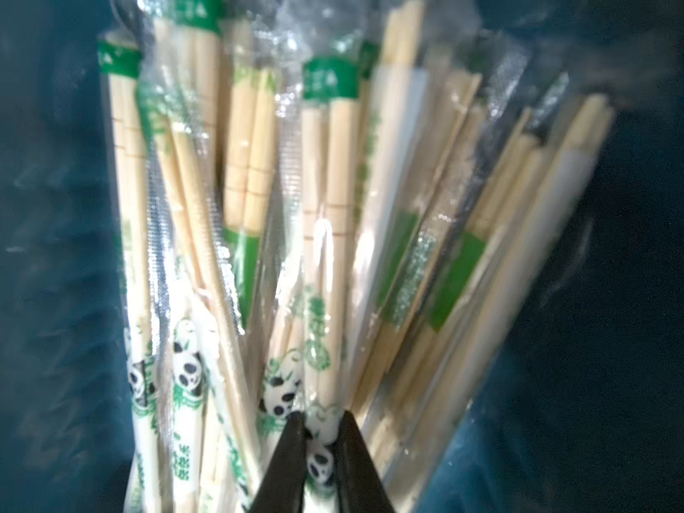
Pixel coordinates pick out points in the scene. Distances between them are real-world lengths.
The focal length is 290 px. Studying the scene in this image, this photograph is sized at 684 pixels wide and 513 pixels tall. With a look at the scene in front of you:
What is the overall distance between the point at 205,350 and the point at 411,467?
0.224 feet

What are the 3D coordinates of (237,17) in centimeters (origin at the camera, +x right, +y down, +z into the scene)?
(-2.3, -4.7, 6.0)

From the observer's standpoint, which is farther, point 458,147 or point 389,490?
point 389,490

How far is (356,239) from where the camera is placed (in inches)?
2.72

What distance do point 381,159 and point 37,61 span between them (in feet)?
0.265

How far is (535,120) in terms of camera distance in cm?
6.7

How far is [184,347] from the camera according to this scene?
0.268ft

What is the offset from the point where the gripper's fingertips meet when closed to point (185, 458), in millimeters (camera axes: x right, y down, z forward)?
(-49, 16, 3)

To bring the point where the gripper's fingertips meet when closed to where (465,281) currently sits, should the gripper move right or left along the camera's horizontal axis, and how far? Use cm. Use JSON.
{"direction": "right", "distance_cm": 3.9}

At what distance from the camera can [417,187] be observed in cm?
7.0

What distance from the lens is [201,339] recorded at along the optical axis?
0.255 feet

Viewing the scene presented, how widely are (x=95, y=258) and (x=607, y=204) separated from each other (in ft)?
0.474

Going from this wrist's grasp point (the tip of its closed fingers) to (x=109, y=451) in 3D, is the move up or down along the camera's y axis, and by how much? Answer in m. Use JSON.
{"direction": "down", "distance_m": 0.031}

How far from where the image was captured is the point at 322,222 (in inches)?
2.58

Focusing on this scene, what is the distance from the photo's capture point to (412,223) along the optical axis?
0.241 ft

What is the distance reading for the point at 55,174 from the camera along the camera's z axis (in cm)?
7.1

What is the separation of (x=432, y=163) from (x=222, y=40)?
52mm

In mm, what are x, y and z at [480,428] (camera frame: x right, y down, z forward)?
(46, 54, 100)

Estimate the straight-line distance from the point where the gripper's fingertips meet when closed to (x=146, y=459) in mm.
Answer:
68

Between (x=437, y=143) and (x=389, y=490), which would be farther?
(x=389, y=490)

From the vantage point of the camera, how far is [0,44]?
54mm

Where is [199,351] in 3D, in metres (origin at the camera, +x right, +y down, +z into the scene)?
(-0.042, 0.026, 0.080)

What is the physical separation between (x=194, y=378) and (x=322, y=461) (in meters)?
0.044
